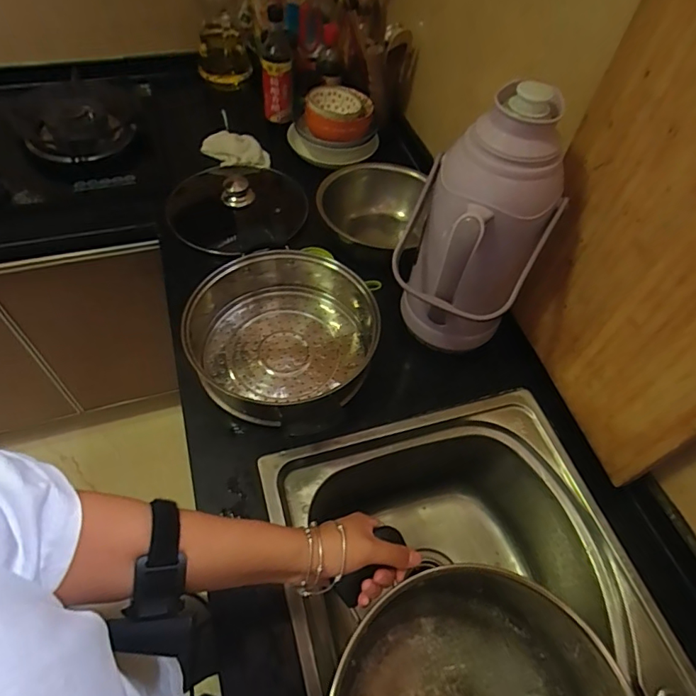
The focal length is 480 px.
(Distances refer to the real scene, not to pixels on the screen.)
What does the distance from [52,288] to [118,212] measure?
222 millimetres

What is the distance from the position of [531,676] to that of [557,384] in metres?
0.379

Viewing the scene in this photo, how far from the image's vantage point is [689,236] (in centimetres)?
48.1

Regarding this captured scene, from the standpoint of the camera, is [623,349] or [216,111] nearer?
[623,349]

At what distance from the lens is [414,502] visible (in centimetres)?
79.8

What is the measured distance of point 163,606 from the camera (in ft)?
1.199

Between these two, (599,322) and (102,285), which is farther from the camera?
(102,285)

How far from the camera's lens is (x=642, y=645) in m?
0.559

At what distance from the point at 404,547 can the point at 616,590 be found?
1.093 ft

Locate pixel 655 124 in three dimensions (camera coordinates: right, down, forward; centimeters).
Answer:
(32.0, -23.2, 49.7)

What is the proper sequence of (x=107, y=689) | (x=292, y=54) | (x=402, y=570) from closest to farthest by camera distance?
1. (x=107, y=689)
2. (x=402, y=570)
3. (x=292, y=54)

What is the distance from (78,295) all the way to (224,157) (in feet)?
1.434

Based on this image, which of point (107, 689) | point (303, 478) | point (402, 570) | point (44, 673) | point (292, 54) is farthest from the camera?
point (292, 54)

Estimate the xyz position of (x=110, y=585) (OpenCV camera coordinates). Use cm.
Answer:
(-16.9, 16.9, 34.1)

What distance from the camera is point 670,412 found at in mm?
534

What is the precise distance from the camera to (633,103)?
518 millimetres

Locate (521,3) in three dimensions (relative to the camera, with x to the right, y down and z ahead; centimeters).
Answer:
(26.4, -52.5, 73.0)

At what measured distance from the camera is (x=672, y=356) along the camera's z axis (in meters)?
0.521

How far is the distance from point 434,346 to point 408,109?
2.070 ft

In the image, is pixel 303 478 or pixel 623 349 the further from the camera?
pixel 303 478

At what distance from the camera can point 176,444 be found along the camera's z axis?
1.429 m

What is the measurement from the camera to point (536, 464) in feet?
2.229

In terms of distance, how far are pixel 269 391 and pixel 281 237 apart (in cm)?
26.8
